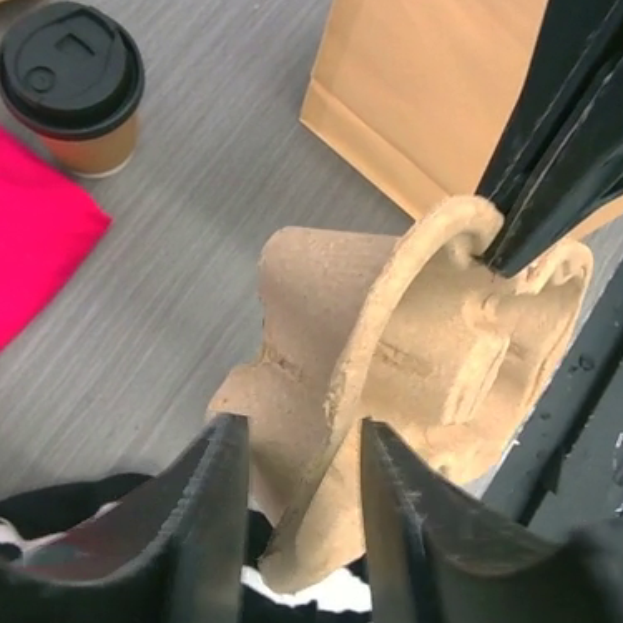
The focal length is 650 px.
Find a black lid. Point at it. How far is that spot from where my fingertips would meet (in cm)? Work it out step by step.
Where the fingertips would meet: at (302, 429), depth ~ 14.9 cm
Black lid: at (70, 75), depth ~ 38.9 cm
Ahead = object depth - fingertip depth = 38.9 - 14.9 = 24.0 cm
Right of the fingertips ~ -14.5 cm
Down from the fingertips ~ -18.2 cm
Distance = sqrt(ahead**2 + right**2 + down**2) = sqrt(24.0**2 + (-14.5)**2 + (-18.2)**2) = 33.4 cm
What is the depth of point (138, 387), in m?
0.462
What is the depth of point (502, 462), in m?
0.501
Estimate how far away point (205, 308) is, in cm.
48.1
